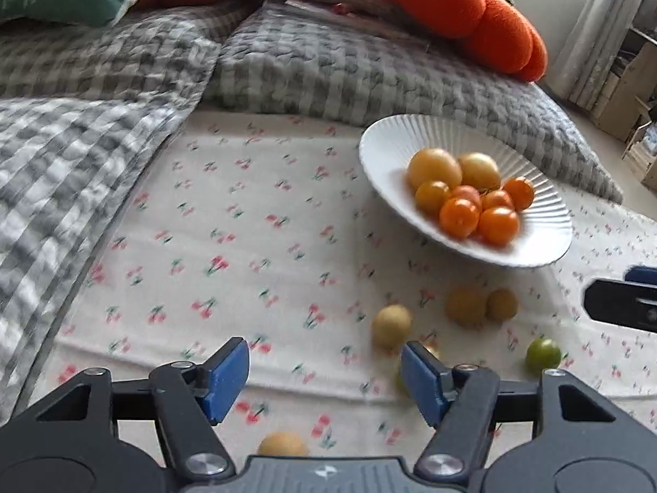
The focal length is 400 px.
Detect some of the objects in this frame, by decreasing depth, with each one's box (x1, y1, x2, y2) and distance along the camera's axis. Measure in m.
1. orange plush cushion: [515, 23, 548, 82], 0.522 m
2. gray checkered blanket: [204, 4, 622, 202], 0.397 m
3. white fluted plate: [359, 114, 573, 267], 0.359 m
4. brown round fruit: [458, 152, 501, 193], 0.348 m
5. orange tomato: [502, 177, 535, 212], 0.335 m
6. brown round fruit: [407, 148, 462, 191], 0.333 m
7. orange tomato: [481, 190, 514, 211], 0.327 m
8. orange tomato: [450, 185, 482, 210], 0.317 m
9. orange tomato: [477, 207, 520, 247], 0.302 m
10. orange tomato: [439, 198, 480, 240], 0.286 m
11. green lime: [525, 337, 563, 376], 0.250 m

